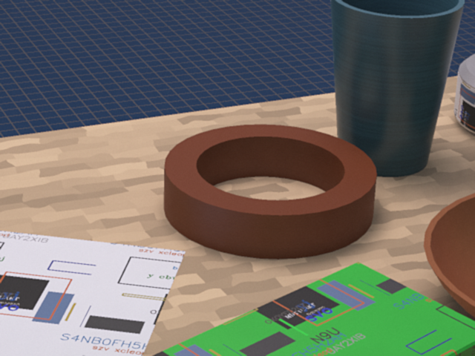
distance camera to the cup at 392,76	0.751 m
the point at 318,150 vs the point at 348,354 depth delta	0.277 m
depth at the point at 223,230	0.695 m
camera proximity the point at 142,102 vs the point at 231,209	The point at 231,209
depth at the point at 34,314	0.641 m
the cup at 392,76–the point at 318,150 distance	0.055 m
